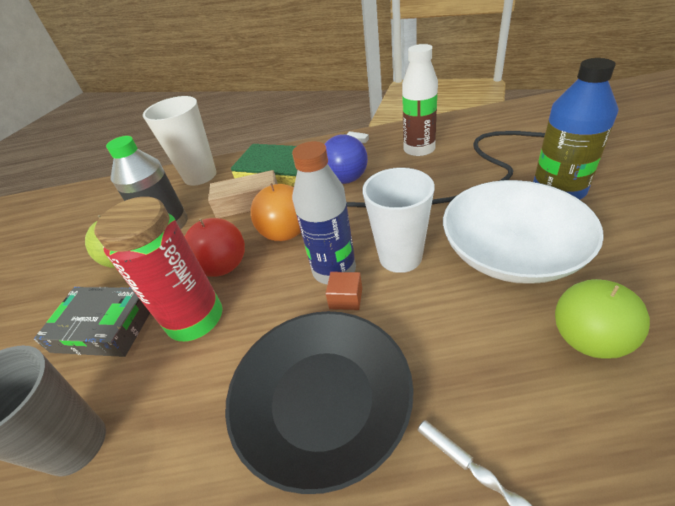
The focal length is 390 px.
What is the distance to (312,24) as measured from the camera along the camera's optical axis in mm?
2519

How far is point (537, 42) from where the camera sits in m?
2.21

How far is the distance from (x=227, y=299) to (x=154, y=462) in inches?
6.59

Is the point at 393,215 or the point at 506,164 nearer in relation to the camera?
the point at 393,215

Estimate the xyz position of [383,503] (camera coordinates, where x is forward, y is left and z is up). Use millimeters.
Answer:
(276, -32, -176)

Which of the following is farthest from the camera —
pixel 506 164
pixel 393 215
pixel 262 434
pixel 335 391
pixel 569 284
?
pixel 506 164

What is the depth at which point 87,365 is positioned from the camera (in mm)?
396

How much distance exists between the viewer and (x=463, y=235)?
437 mm

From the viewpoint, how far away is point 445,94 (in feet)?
4.80

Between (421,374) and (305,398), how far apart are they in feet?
0.34

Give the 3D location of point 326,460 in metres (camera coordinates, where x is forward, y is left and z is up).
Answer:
(0.294, 0.009, -0.155)

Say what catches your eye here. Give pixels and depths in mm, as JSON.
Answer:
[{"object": "bottle", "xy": [321, 212], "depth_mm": 359}, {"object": "block", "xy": [344, 291], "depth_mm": 385}, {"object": "bowl", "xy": [522, 231], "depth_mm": 440}]

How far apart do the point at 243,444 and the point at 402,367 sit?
0.14 metres

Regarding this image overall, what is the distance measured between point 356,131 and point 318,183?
35.4cm

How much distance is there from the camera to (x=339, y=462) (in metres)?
0.29

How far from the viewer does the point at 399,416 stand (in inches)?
11.73

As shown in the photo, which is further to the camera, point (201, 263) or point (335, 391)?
point (201, 263)

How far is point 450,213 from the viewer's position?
1.422 ft
